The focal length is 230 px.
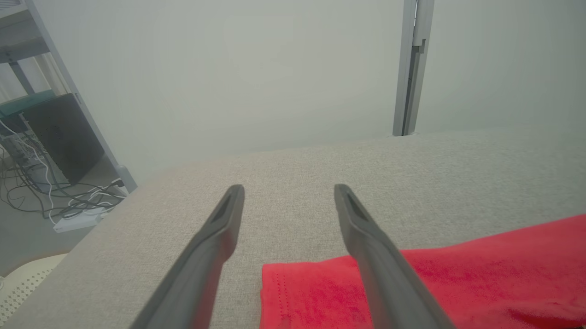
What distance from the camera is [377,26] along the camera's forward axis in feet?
1.819

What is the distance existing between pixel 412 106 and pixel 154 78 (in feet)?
2.456

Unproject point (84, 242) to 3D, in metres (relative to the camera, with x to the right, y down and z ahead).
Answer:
(-0.280, 0.106, 0.297)

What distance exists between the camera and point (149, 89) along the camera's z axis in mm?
646

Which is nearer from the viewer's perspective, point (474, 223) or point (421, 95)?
point (474, 223)

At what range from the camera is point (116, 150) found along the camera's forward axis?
755 mm

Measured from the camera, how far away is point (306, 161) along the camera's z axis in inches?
14.56

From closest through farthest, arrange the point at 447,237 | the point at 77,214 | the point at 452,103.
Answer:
the point at 447,237 < the point at 452,103 < the point at 77,214

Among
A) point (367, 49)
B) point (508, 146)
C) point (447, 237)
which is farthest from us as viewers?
point (367, 49)

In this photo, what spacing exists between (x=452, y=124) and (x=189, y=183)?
741 millimetres

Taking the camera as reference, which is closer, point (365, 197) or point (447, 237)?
point (447, 237)

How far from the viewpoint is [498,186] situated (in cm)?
24.7

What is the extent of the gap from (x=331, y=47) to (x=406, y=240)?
531 millimetres

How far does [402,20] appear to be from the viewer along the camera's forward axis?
1.788ft

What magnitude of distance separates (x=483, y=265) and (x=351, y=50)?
1.848 feet

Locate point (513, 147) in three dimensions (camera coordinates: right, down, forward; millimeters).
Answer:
(325, -26, 322)

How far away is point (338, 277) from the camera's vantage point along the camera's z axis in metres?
0.166

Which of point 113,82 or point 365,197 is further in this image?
point 113,82

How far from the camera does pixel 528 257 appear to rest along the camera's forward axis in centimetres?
15.9

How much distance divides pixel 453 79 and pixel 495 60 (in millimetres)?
113

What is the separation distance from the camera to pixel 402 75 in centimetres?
61.2

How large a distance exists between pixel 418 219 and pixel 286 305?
0.151 metres

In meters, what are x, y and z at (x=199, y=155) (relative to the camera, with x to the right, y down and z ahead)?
(-0.309, -0.029, 0.754)
